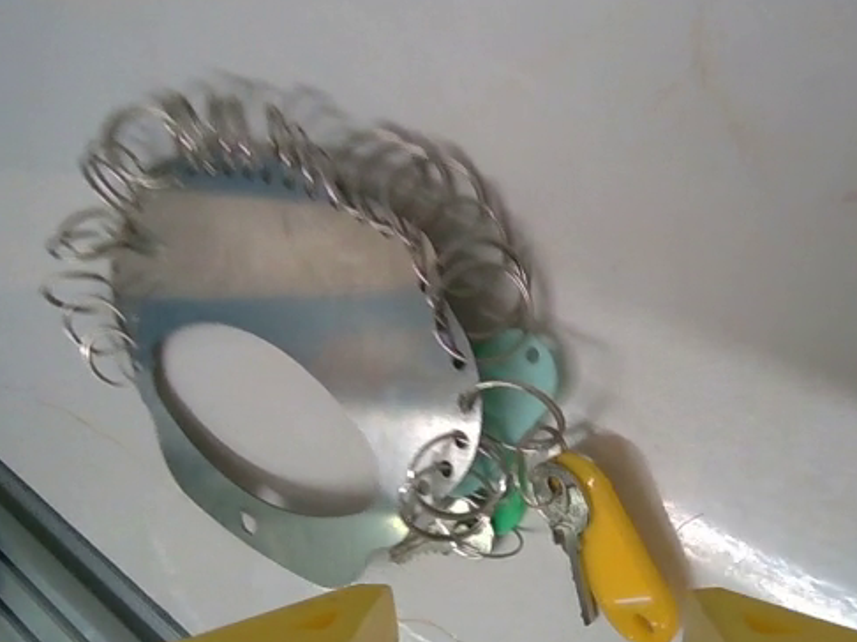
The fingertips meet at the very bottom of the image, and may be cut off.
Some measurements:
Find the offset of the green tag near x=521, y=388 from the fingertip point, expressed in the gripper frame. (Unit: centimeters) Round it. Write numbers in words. Zero centimetres left, zero centimetres up, six centimetres forward.
